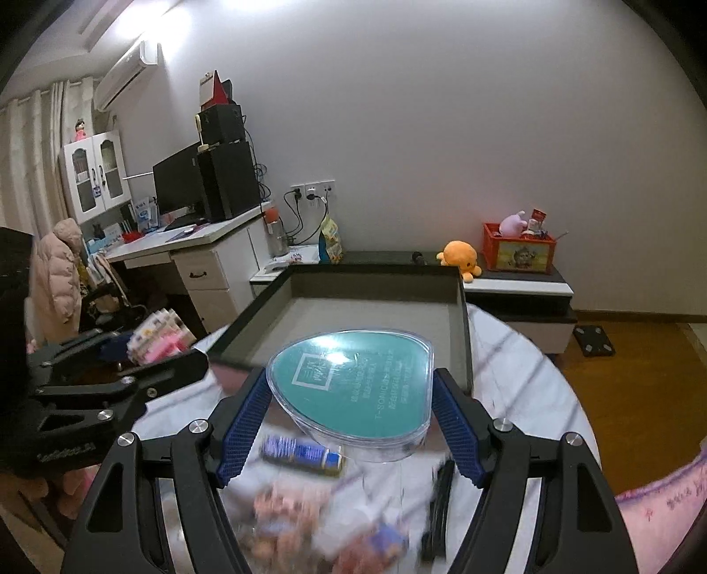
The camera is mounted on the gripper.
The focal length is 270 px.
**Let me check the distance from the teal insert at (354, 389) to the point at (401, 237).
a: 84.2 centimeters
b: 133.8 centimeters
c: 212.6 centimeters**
b

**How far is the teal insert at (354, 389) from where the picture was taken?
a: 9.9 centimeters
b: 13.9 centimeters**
a

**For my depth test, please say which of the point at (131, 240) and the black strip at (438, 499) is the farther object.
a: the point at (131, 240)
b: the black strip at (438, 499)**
a

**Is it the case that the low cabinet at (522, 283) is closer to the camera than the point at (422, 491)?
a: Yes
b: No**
b

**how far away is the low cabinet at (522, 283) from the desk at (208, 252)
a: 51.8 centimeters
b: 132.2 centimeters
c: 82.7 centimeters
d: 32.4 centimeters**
b

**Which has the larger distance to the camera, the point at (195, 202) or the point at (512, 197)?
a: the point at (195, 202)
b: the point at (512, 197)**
a

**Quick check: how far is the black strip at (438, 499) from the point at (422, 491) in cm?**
1.9 centimeters

